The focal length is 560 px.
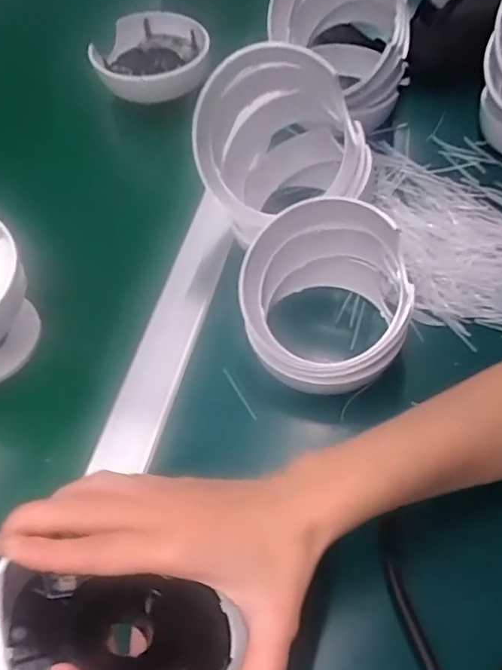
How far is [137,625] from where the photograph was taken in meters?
0.26

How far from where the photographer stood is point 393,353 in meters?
0.39

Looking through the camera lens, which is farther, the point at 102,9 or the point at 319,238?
the point at 102,9

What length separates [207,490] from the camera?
258mm

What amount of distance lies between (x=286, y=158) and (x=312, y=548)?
1.200 ft

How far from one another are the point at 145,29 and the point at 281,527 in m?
0.59

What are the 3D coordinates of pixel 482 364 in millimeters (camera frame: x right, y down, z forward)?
(179, 25, 417)

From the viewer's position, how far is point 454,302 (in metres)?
0.45

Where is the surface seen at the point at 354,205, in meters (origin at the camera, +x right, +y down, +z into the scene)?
(0.072, -0.084, 0.397)

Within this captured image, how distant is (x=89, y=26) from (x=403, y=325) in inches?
25.07

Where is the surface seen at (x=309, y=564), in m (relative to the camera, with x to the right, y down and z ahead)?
(0.027, 0.107, 0.240)

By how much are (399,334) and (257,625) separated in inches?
8.89

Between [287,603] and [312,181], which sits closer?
[287,603]

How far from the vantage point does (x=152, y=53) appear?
0.67 m

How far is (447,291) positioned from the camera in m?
0.45

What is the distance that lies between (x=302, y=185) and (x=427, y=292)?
157mm

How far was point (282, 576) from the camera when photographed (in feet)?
0.77

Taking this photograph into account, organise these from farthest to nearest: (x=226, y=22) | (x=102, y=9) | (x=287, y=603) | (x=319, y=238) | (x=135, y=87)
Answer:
(x=226, y=22) → (x=102, y=9) → (x=135, y=87) → (x=319, y=238) → (x=287, y=603)

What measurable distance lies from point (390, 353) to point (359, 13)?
0.39m

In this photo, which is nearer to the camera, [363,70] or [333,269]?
[333,269]

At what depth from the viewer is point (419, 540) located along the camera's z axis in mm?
341

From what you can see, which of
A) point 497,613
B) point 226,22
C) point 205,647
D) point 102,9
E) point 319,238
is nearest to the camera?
point 205,647

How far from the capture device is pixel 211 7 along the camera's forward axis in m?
0.84
